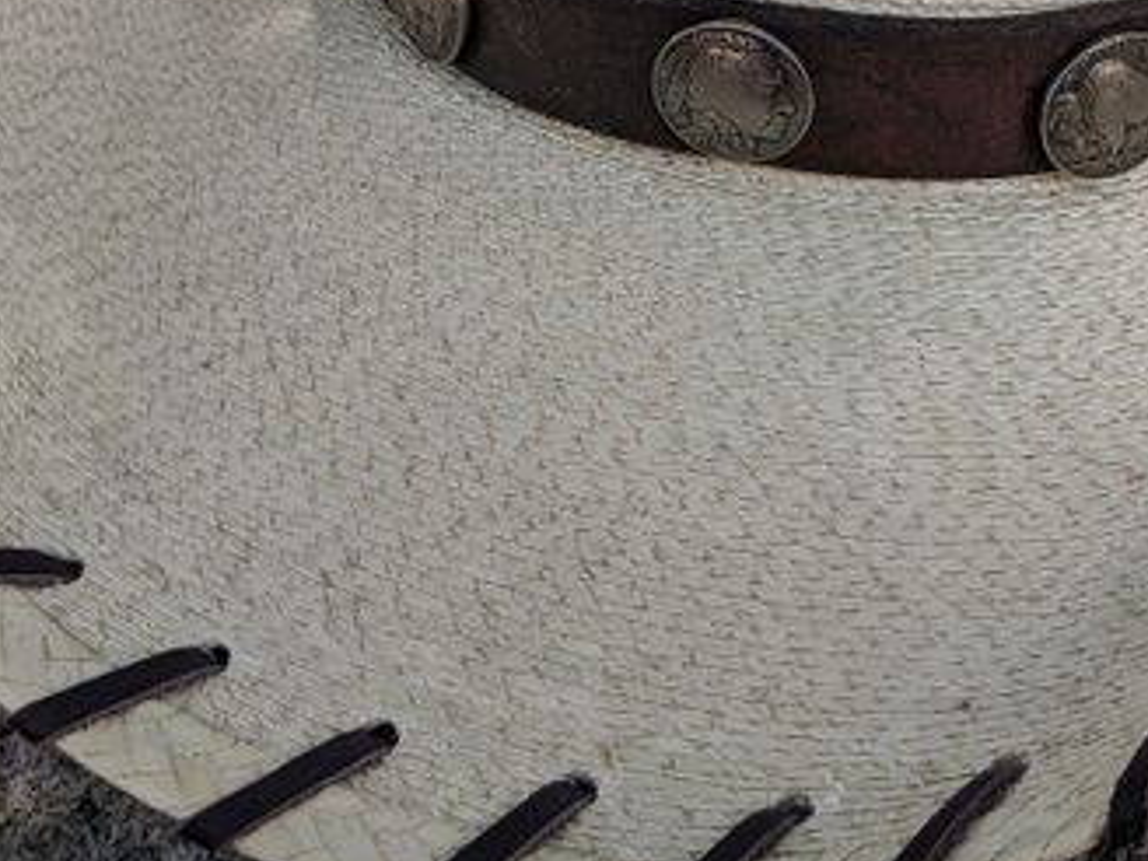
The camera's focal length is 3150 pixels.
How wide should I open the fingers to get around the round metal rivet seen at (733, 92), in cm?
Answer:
1.9 cm
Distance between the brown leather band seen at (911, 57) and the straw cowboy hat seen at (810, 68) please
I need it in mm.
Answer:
15 mm
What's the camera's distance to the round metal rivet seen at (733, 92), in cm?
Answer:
44.4 cm
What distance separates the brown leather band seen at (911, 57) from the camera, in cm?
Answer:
43.9 cm
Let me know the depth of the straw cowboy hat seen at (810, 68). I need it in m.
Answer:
0.442 m
